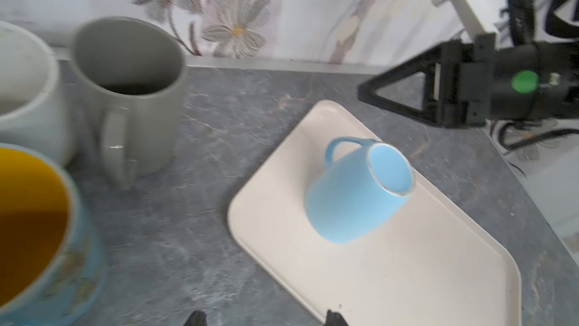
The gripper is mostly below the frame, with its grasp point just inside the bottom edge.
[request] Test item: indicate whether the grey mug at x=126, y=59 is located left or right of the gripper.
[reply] left
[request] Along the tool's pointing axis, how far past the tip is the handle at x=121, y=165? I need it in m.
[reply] 0.115
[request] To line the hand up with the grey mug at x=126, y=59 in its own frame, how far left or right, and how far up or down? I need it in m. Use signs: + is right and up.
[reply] (-0.120, 0.061)
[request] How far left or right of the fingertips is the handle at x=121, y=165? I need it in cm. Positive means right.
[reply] -10.5
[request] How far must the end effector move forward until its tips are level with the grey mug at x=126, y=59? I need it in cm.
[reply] 18.7
